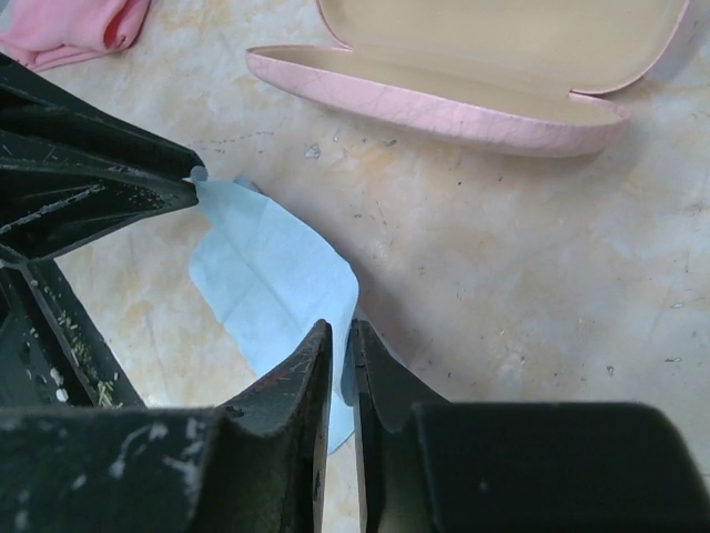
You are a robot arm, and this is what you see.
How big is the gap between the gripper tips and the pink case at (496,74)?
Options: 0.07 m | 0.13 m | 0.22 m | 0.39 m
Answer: 0.13 m
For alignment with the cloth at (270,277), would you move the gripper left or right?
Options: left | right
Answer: left
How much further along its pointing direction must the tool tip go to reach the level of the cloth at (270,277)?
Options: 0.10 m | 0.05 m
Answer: 0.05 m
